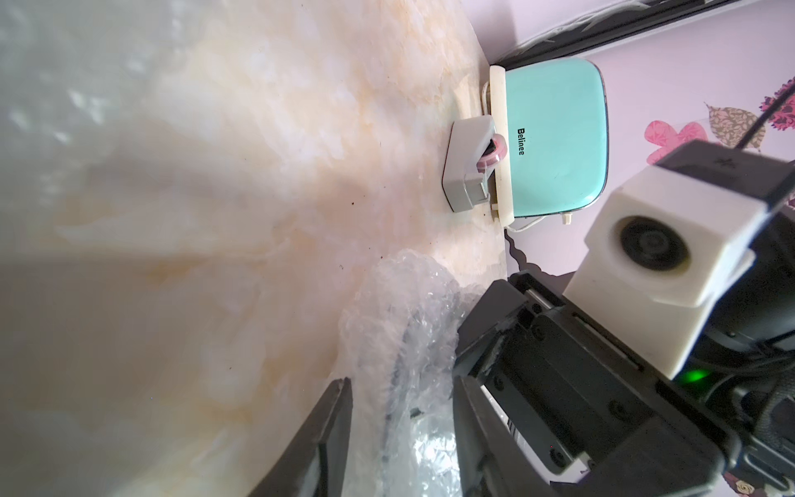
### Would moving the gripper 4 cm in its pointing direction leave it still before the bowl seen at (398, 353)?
no

